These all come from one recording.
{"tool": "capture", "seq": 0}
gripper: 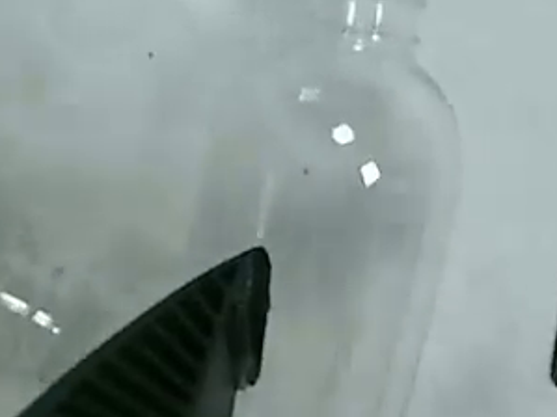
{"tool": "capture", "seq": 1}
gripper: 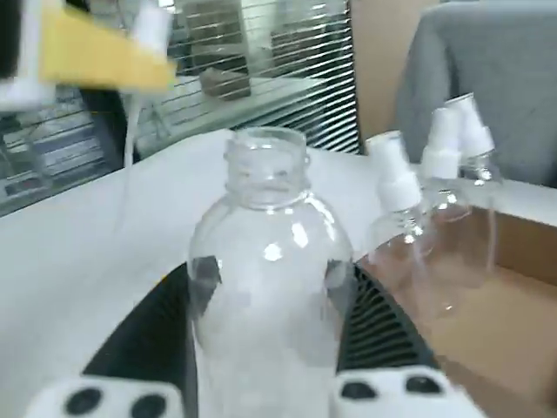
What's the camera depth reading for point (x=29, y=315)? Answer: Its depth is about 32.4 centimetres.
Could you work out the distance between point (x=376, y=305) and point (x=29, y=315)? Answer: Roughly 32.9 centimetres in a straight line.
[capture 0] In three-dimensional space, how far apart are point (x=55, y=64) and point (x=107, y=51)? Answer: Roughly 1.1 centimetres in a straight line.
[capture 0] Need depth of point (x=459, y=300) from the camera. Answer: 16.7 centimetres or so.
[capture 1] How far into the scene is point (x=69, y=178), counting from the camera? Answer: Roughly 66.2 centimetres from the viewpoint.
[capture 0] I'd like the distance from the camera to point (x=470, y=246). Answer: 16.4 centimetres from the camera.
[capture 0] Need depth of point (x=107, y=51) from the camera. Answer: It's 16.5 centimetres away.
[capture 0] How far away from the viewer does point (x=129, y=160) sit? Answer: About 16.9 centimetres from the camera.
